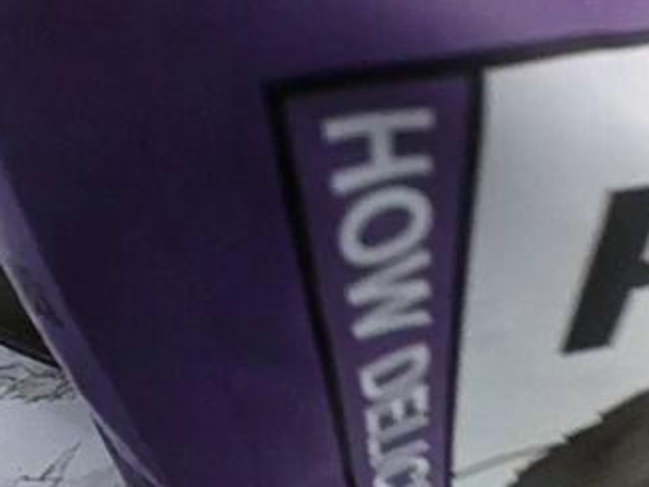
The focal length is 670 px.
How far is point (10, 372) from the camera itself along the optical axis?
0.259 metres

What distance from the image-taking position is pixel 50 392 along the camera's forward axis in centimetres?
25.2

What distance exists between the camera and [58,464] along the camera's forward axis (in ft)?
0.749

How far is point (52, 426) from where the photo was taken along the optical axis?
0.240 metres

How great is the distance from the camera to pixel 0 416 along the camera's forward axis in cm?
24.4
